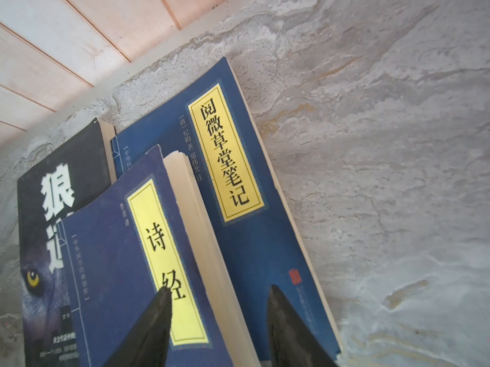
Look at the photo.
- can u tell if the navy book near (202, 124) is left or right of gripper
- left
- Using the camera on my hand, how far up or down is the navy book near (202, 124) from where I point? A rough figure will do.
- up by 53 mm
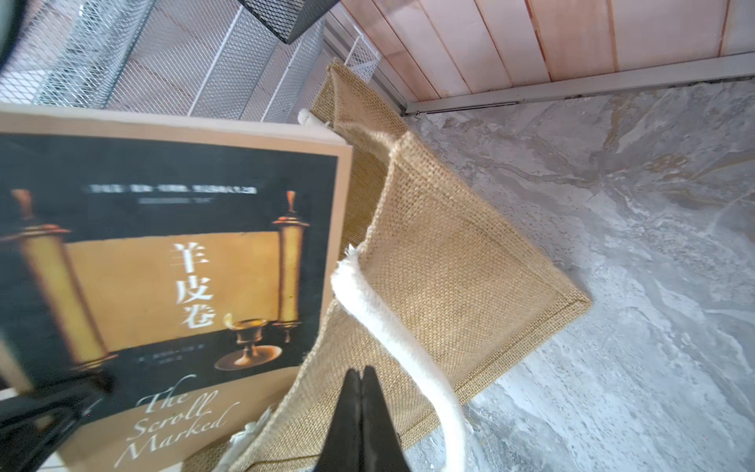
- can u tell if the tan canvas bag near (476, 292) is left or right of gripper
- right
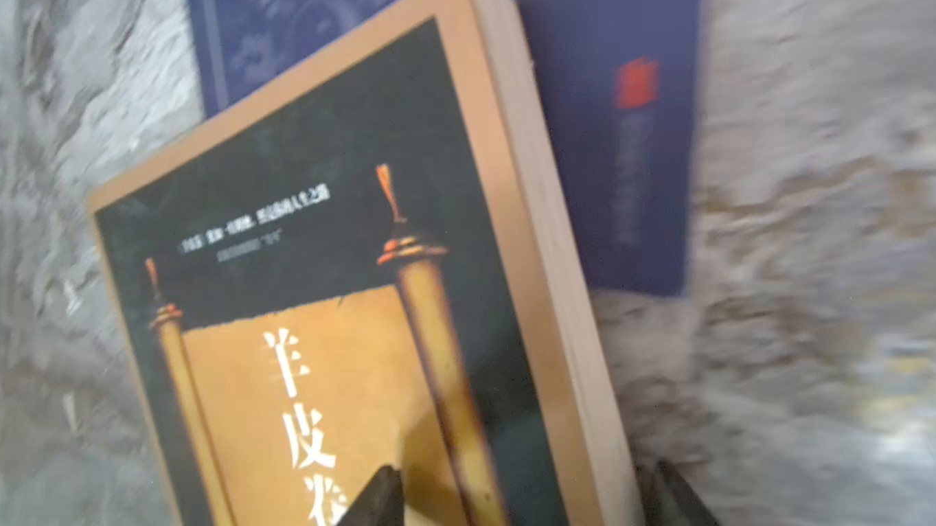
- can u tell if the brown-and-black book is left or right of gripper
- left
